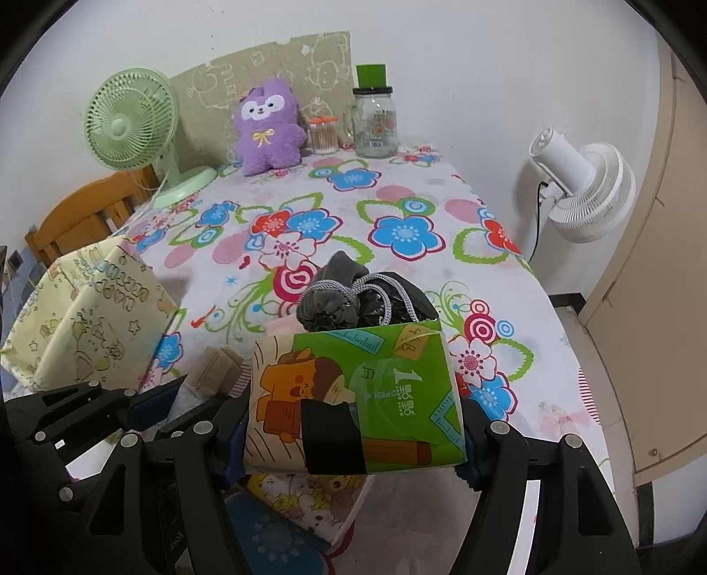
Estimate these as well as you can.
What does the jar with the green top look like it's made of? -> Clear glass
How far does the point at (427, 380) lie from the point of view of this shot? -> 0.081 meters
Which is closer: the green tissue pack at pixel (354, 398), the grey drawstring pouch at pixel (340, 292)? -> the green tissue pack
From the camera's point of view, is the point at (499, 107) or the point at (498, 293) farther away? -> the point at (499, 107)
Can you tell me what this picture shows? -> A black gripper holds a green and orange cartoon-printed package over a table with a colourful floral cover, with two fans, a purple plush toy and a glass jar further back.
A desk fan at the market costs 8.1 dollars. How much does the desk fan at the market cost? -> 8.1 dollars
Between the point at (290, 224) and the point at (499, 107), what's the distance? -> 0.594 meters
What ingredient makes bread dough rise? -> Yeast
